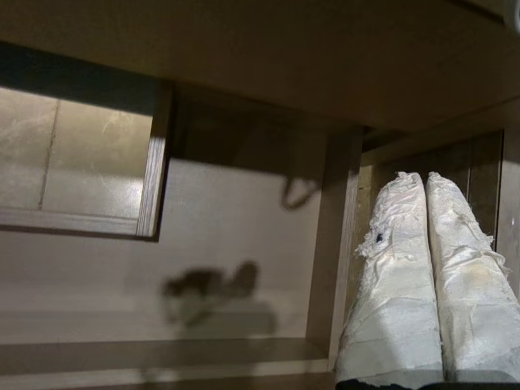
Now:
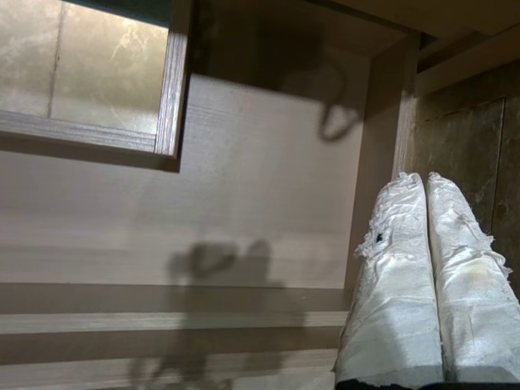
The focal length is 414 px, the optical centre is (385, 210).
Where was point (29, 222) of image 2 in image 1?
[28, 291]
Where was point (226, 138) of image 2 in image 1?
[200, 211]
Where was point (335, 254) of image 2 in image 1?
[297, 306]
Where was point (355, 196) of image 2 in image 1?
[315, 255]
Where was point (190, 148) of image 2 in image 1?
[168, 221]
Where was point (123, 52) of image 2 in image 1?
[112, 128]
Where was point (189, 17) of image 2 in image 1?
[167, 120]
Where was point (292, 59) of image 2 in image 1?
[258, 141]
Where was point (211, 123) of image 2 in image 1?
[187, 199]
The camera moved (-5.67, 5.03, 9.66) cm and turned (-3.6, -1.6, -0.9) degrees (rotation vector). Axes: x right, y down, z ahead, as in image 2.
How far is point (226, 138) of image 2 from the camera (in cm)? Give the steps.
Match in image 1: (200, 211)
Lens distortion: small
Without the rotation = (200, 211) rotated by (3.6, 1.6, 0.9) degrees = (214, 182)
Shift in y = 182 - 138 = 44 px
Pixels from centre = 182 - 210 = -28 px
Depth = (focal length × move down - pixels from centre × move ahead) / shift = (414 × 5.03 - (-28) × 9.66) / 44 = (2082.42 - (-270.48)) / 44 = 2352.9 / 44 = 53.5 cm
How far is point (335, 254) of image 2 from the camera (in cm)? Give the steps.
Match in image 1: (297, 306)
Lens distortion: small
Without the rotation = (297, 306) rotated by (3.6, 1.6, 0.9) degrees = (309, 277)
Shift in x = 309 - 335 = -26 px
Pixels from centre = 309 - 385 = -76 px
Depth = (focal length × move right - pixels from centre × move ahead) / shift = (414 × (-5.67) - (-76) × 9.66) / (-26) = (-2347.38 - (-734.16)) / (-26) = -1613.22 / (-26) = 62.0 cm
